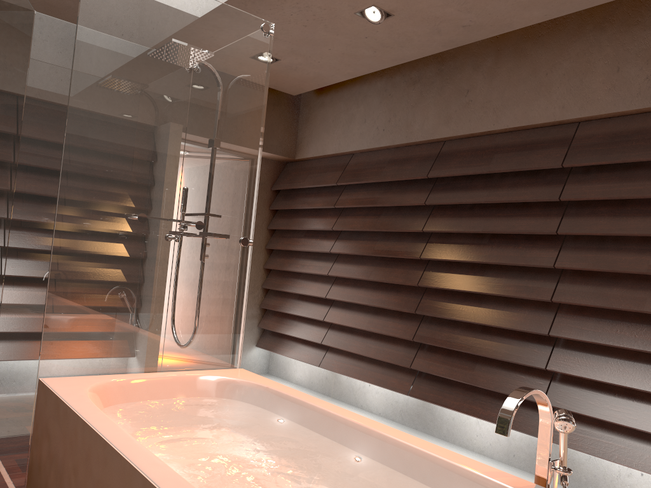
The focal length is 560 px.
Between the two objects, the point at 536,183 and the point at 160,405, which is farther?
the point at 536,183

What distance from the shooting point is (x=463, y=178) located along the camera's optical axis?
3801mm

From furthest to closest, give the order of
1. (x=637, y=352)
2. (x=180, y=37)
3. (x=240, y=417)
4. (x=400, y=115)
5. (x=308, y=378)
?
1. (x=308, y=378)
2. (x=400, y=115)
3. (x=637, y=352)
4. (x=180, y=37)
5. (x=240, y=417)

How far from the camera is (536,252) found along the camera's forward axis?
327 cm

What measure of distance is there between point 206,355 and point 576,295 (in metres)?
1.97

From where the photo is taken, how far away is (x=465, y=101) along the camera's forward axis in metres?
3.83

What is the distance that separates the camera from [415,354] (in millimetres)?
3912

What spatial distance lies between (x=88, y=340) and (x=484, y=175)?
2.58m

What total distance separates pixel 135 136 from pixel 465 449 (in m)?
2.78

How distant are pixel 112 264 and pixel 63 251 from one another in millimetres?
195

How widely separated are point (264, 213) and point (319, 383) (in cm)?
168

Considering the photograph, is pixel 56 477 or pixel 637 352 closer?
pixel 56 477

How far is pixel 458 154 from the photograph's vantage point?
12.6 ft

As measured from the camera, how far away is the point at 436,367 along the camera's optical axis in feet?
12.2

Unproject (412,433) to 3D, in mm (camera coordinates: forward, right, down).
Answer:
(3918, 603, 1314)

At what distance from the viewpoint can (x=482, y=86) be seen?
3729 mm

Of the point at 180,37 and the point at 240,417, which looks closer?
the point at 240,417

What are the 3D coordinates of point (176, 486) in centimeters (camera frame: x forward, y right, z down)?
(128, -34, 55)

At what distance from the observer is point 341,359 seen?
14.8ft

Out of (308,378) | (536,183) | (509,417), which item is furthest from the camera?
(308,378)

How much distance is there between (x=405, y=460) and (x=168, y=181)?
4.98 feet

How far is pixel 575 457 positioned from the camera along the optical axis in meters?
3.12

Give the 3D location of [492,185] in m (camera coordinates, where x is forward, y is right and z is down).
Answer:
(3.57, 1.06, -0.37)
